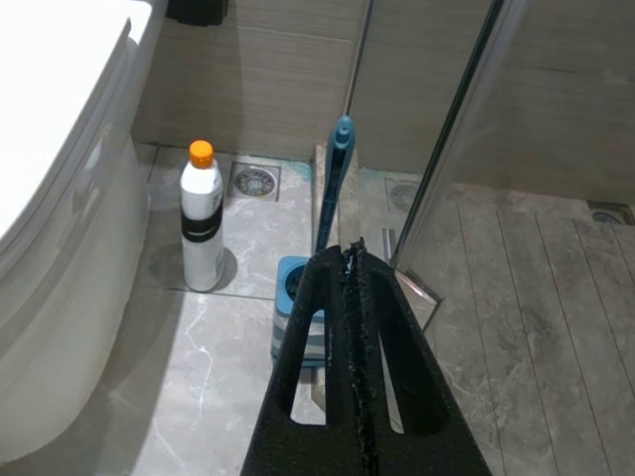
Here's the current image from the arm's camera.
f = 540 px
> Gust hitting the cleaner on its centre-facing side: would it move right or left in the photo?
Left
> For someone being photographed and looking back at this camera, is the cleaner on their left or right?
Right
